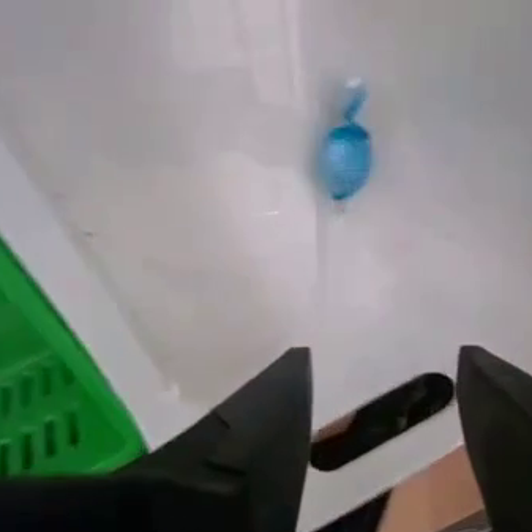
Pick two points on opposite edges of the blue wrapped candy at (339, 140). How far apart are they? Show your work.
Real span ≈ 1.7 cm
Edges: (321, 140), (370, 140)
Span in the image = 370 - 321 = 49 px
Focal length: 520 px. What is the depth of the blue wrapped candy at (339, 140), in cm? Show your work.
Depth = focal length * real span / span in the image = 520 * 1.7 / 49 = 18.0 cm
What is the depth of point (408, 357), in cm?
19.2
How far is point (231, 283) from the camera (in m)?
0.191
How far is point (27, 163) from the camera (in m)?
0.150
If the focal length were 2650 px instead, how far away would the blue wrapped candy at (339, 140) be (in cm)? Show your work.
Depth = focal length * real span / span in the image = 2650 * 1.7 / 49 = 91.9 cm
